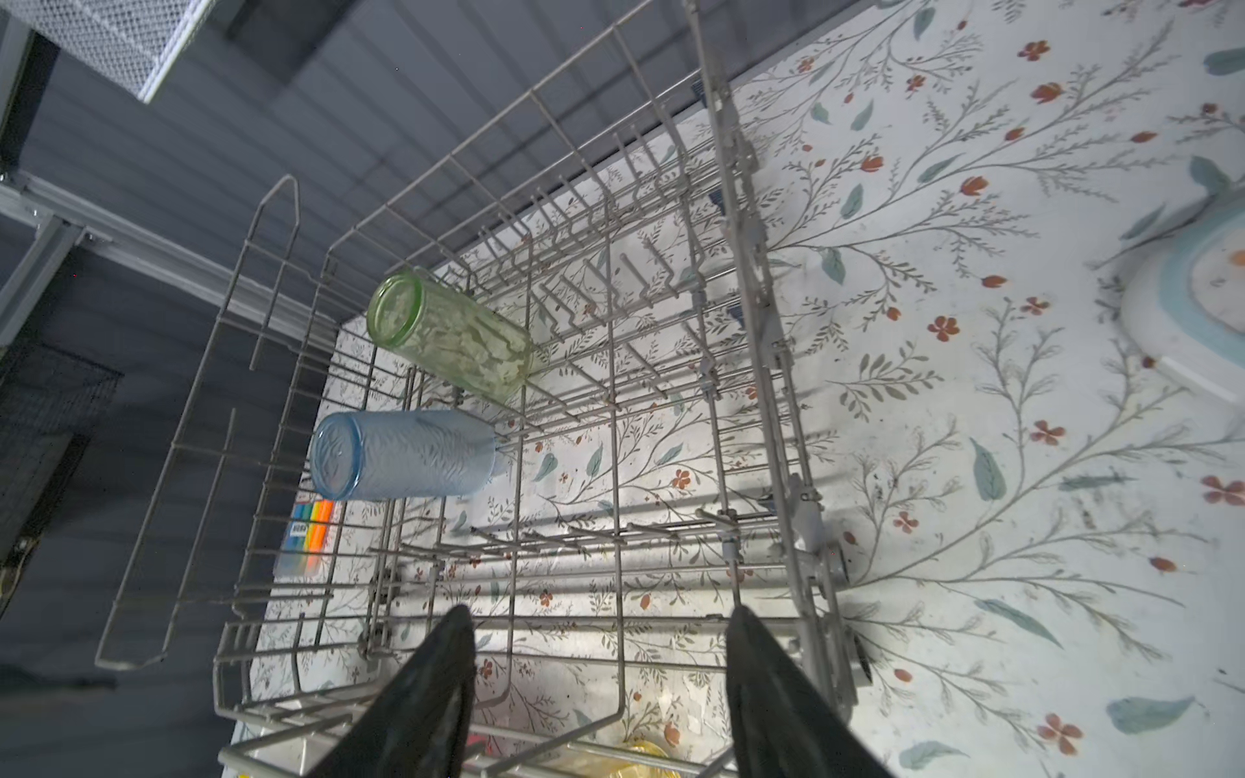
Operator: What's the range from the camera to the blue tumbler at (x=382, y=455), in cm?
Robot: Somewhere near 34.8 cm.
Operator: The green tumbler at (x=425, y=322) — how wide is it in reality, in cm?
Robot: Something like 7.1 cm.
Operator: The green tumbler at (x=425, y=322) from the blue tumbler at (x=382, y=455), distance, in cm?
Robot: Approximately 10.5 cm.
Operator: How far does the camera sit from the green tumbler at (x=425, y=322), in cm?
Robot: 34.9 cm, roughly.
